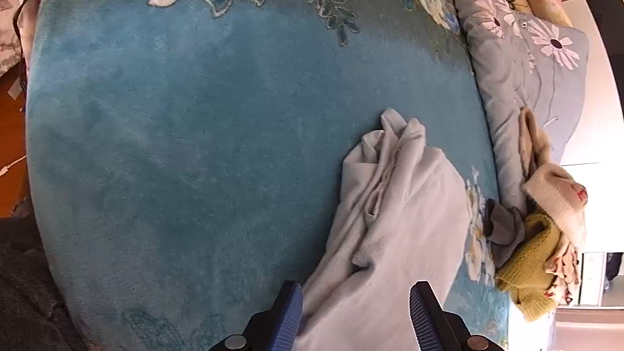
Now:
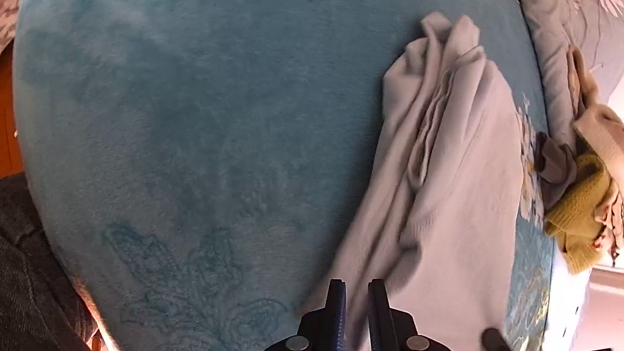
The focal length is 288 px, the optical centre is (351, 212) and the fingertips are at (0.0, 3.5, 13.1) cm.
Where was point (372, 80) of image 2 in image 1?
[329, 187]
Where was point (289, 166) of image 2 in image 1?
[265, 266]
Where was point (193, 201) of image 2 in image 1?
[195, 294]
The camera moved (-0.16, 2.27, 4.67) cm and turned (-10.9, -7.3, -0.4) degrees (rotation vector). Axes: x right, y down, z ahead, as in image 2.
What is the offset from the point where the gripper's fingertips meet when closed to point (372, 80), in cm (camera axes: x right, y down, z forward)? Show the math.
In image 1: (329, 187)
Lens distortion: too large to triangulate
Depth ≈ 16.6 cm
Right of the camera ≈ 1.3 cm
Down from the camera ≈ -8.2 cm
Offset = (right, down, depth) − fingertips = (1.3, -8.2, 16.6) − (0.0, 3.5, 13.1) = (1.3, -11.7, 3.5) cm
Is that point where the fingertips would close? no
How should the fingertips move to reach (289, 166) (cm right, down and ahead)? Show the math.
In image 1: (265, 266)
Lens distortion: too large to triangulate
Depth ≈ 14.0 cm
Right of the camera = (x − centre x) × depth ÷ focal length = (289 − 351) × 14.0 ÷ 288 = -3.0 cm
Down from the camera = (y − centre y) × depth ÷ focal length = (166 − 212) × 14.0 ÷ 288 = -2.2 cm
Offset = (right, down, depth) − fingertips = (-3.0, -2.2, 14.0) − (0.0, 3.5, 13.1) = (-3.0, -5.7, 0.9) cm
Is that point where the fingertips would close? no
